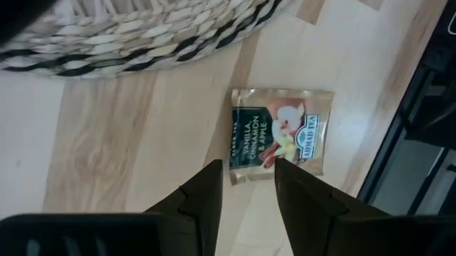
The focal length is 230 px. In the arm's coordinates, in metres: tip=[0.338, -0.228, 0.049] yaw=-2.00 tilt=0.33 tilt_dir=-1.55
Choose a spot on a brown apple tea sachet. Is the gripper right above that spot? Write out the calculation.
Brown apple tea sachet: pixel (281, 116)
Going straight down, the gripper lands at: (222, 143)
Offset right in the image ~ 0.041 m
Offset up in the image ~ 0.018 m
Image right, in the arm's axes = (cos(yaw), sin(yaw)) = (cos(-2.00), sin(-2.00)) = (-0.416, -0.909)
Image up, in the arm's axes = (-sin(yaw), cos(yaw)) = (0.909, -0.416)
Move = offset right * image right + offset up * image up = 0.041 * (-0.416, -0.909) + 0.018 * (0.909, -0.416) = (-0.001, -0.045) m
Goal = tip + move = (0.338, -0.228) + (-0.001, -0.045) = (0.337, -0.273) m
Length of the move = sqrt((-0.001)**2 + (-0.045)**2) = 0.045 m
Lined up (within 0.02 m)? 0.045 >= 0.02, so no
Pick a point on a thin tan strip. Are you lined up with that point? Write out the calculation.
Thin tan strip: pixel (426, 17)
Going straight down, the gripper lands at: (222, 143)
Offset right in the image ~ 0.152 m
Offset up in the image ~ 0.087 m
Image right, in the arm's axes = (cos(yaw), sin(yaw)) = (cos(-2.00), sin(-2.00)) = (-0.416, -0.909)
Image up, in the arm's axes = (-sin(yaw), cos(yaw)) = (0.909, -0.416)
Move = offset right * image right + offset up * image up = 0.152 * (-0.416, -0.909) + 0.087 * (0.909, -0.416) = (0.016, -0.174) m
Goal = tip + move = (0.338, -0.228) + (0.016, -0.174) = (0.354, -0.402) m
Length of the move = sqrt(0.016**2 + (-0.174)**2) = 0.175 m
Lined up (within 0.02 m)? 0.175 >= 0.02, so no
